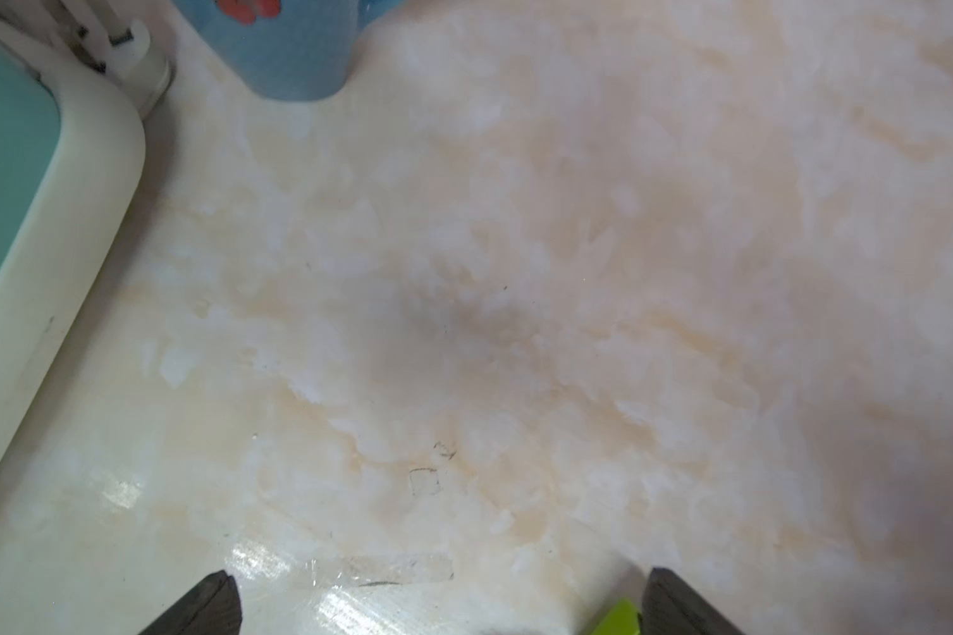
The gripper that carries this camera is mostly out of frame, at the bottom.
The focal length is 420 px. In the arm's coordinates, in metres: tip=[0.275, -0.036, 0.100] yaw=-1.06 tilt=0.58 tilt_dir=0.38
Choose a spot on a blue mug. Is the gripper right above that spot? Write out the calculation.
Blue mug: at (291, 48)
Going straight down, the gripper lands at: (416, 505)
Error right in the image: about -0.047 m
Error up in the image: about 0.158 m
Image right, in the arm's axes = (cos(yaw), sin(yaw)) = (cos(-1.06), sin(-1.06)) = (0.489, -0.872)
Image up, in the arm's axes = (-sin(yaw), cos(yaw)) = (0.872, 0.489)
Move = error right * image right + error up * image up = -0.047 * (0.489, -0.872) + 0.158 * (0.872, 0.489) = (0.115, 0.118) m
Target = tip + move = (0.275, -0.036) + (0.115, 0.118) = (0.390, 0.082) m
Length of the move = sqrt(0.115^2 + 0.118^2) = 0.165 m
Lined up (within 0.02 m)? 0.165 >= 0.02, so no
